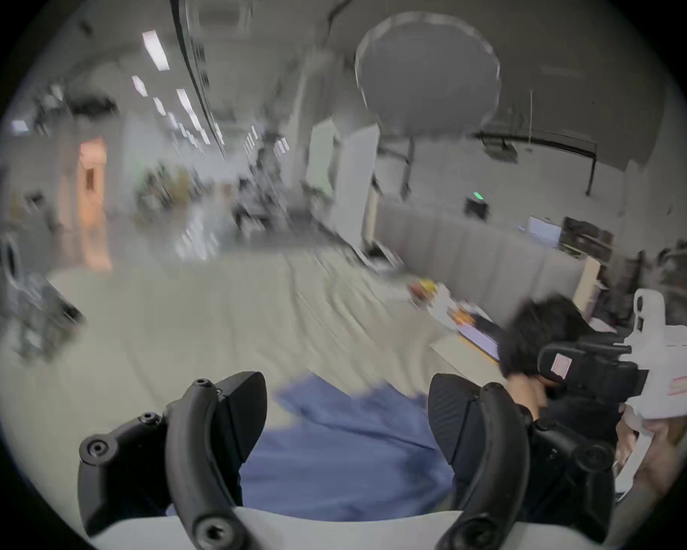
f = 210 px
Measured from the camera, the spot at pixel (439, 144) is 6664 mm away.
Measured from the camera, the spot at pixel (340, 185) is 3691 mm away.
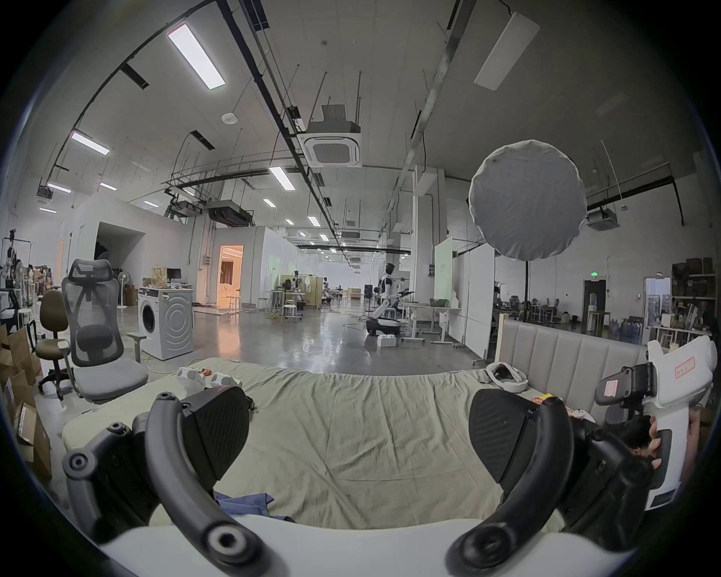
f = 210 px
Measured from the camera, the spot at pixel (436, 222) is 6305 mm away.
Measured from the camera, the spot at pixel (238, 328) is 4179 mm away.
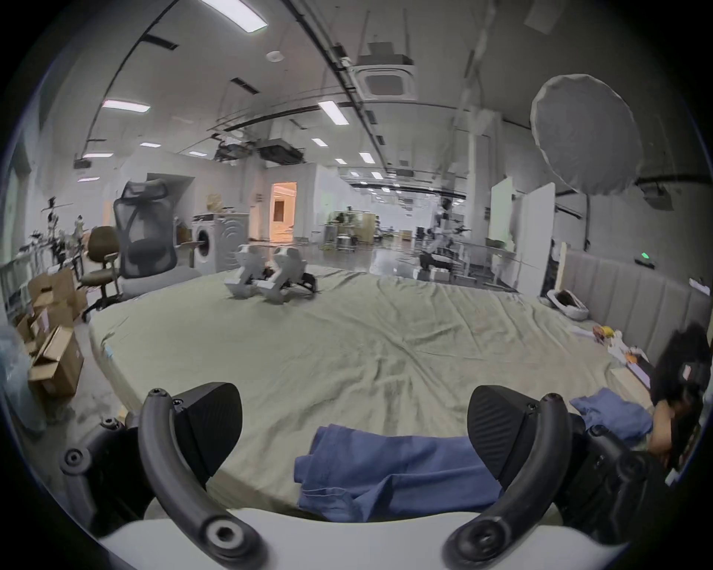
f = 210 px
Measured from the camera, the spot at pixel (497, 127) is 4283 mm away.
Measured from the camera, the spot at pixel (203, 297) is 608 mm away.
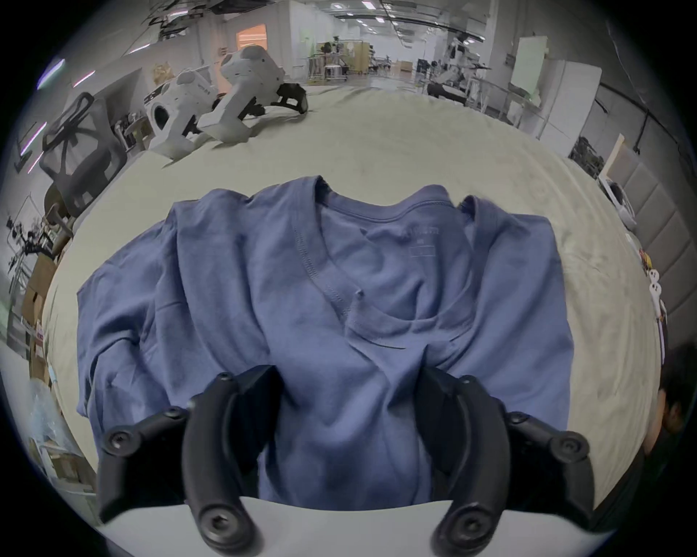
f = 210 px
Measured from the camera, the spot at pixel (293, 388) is 119 mm away.
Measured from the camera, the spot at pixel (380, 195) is 173 mm away.
